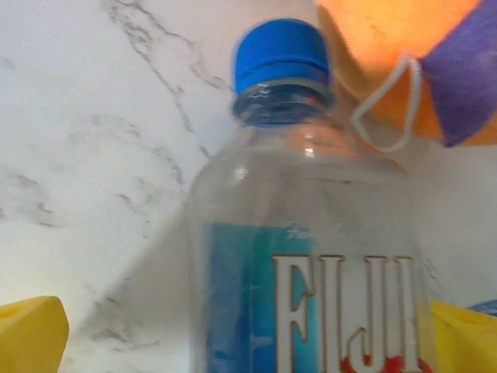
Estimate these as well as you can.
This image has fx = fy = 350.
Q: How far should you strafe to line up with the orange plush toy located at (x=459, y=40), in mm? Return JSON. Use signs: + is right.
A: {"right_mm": 52}
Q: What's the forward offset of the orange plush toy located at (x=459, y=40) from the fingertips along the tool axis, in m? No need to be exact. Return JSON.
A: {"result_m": 0.02}
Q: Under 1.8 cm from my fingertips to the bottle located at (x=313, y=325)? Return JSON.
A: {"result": false}
